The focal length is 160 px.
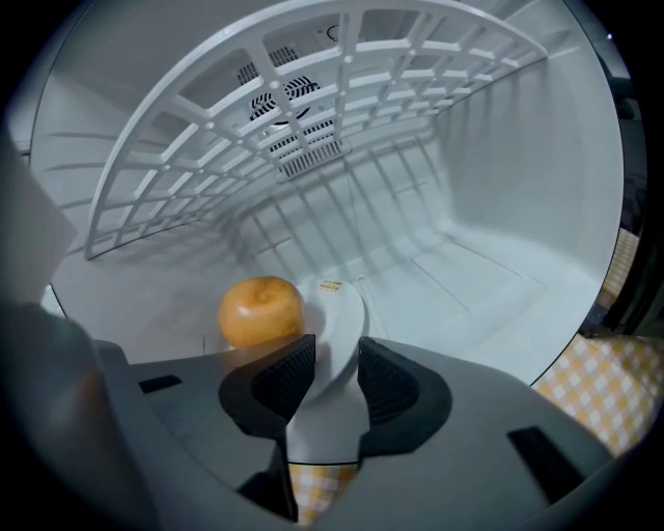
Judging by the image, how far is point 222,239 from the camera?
0.675 feet

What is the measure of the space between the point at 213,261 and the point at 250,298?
0.122 metres

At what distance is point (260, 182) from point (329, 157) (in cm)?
9.7

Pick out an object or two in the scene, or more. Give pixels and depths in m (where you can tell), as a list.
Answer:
- orange [261,308]: 0.108 m
- plate [337,306]
- wire shelf [311,93]
- fridge [467,280]: 0.117 m

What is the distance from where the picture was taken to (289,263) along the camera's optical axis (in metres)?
0.231

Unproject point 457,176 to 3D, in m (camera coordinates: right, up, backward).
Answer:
(0.169, 0.116, -0.167)

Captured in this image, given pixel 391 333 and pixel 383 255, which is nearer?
pixel 391 333

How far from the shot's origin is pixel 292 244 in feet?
0.726

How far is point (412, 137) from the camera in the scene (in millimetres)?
168

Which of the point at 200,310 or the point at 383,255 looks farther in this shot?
the point at 383,255

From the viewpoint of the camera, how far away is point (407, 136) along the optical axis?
0.168 meters

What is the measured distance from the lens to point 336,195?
0.659ft

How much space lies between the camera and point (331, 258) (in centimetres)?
23.1

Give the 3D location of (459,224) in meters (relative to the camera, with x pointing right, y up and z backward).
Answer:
(0.187, 0.055, -0.195)

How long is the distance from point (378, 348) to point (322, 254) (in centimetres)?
16.4

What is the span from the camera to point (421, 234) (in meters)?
0.216

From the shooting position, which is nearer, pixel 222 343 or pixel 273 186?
pixel 222 343

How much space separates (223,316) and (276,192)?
0.164m
